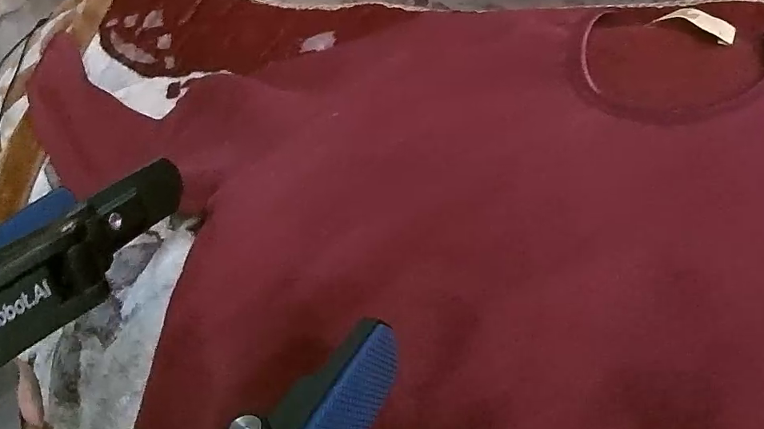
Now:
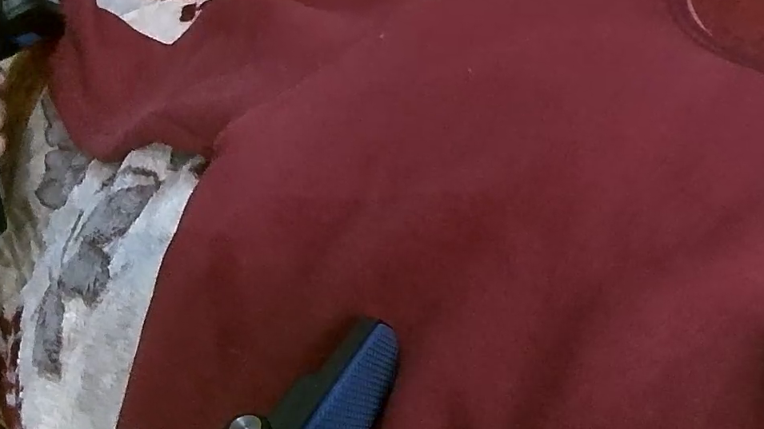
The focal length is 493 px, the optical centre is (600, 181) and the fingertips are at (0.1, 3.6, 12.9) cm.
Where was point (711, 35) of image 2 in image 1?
[600, 93]
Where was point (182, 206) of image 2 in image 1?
[182, 259]
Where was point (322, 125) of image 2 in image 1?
[292, 187]
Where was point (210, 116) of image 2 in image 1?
[201, 182]
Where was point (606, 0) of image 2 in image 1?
[516, 70]
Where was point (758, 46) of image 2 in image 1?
[637, 98]
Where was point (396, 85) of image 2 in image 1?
[349, 152]
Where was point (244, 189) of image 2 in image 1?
[234, 241]
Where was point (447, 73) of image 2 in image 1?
[388, 140]
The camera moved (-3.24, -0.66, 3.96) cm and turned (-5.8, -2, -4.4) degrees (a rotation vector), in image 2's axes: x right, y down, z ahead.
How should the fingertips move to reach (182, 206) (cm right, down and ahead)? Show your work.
Match in image 1: (182, 259)
Lens distortion: too large to triangulate
Estimated depth ≈ 15.6 cm
Right of the camera ≈ -18.1 cm
Down from the camera ≈ 1.1 cm
From the fingertips = (right, down, depth) - fingertips = (-18.1, 1.1, 15.6) - (0.1, 3.6, 12.9) = (-18.2, -2.5, 2.7) cm
Would closing now pinch that exact spot? no
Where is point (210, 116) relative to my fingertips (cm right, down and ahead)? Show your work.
Match in image 1: (201, 182)
Lens distortion: too large to triangulate
Estimated depth ≈ 15.7 cm
Right of the camera ≈ -16.3 cm
Down from the camera ≈ -2.7 cm
From the fingertips = (right, down, depth) - fingertips = (-16.3, -2.7, 15.7) - (0.1, 3.6, 12.9) = (-16.4, -6.3, 2.8) cm
Would closing now pinch that exact spot? no
